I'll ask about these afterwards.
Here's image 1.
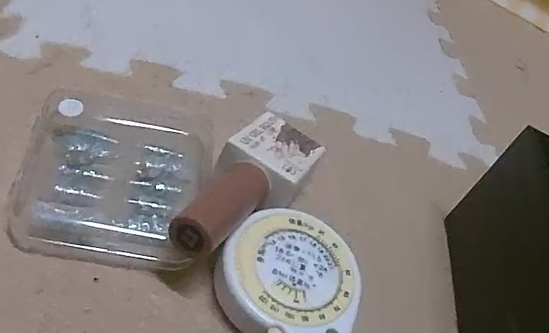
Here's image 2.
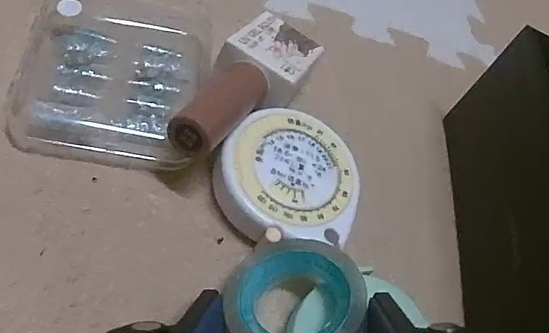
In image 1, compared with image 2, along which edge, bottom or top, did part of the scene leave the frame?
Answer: Bottom
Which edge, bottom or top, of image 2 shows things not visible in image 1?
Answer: Bottom
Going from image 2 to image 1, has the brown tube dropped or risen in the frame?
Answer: Dropped
